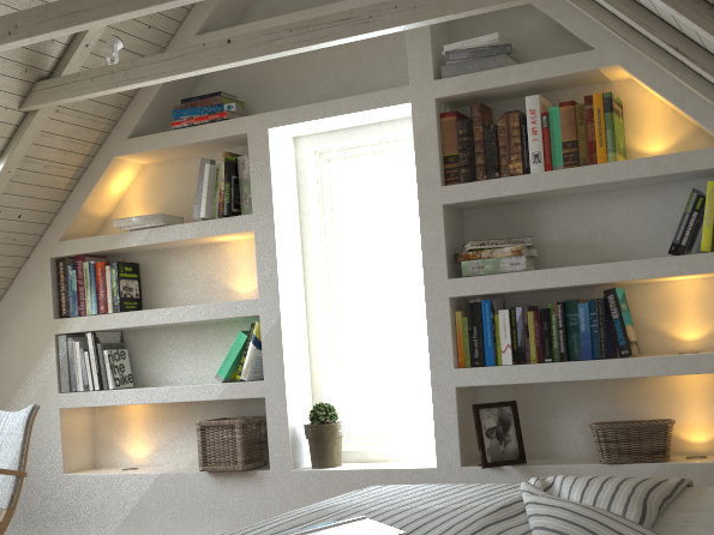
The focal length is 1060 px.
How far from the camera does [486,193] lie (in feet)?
12.2

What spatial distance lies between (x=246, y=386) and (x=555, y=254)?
50.9 inches

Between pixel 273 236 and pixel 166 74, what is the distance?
29.7 inches

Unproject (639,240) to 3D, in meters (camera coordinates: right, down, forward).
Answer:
(0.98, -0.09, 3.68)

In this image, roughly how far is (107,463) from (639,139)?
8.69ft

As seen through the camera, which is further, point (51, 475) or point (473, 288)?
point (51, 475)

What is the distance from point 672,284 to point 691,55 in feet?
4.57

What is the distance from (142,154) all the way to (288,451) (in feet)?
4.58

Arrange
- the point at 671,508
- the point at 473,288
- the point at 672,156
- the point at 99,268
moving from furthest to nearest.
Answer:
the point at 99,268 > the point at 473,288 > the point at 672,156 > the point at 671,508

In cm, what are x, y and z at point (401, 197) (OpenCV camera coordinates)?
(18, -28, 426)

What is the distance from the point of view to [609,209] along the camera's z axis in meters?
3.73

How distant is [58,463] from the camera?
452 centimetres

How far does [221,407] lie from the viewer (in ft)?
14.5

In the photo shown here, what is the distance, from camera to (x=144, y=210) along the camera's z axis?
4621mm

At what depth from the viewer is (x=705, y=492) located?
2.76 metres

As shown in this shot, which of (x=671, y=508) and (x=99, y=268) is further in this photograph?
(x=99, y=268)

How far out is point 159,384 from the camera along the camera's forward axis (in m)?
4.55

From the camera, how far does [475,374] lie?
371 cm

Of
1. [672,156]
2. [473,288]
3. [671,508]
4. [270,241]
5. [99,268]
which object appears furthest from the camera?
[99,268]

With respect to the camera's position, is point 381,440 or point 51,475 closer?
point 381,440

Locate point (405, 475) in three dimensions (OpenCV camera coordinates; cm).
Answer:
(17, 76, 381)

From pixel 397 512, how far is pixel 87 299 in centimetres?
231

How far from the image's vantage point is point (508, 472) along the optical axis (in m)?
3.64
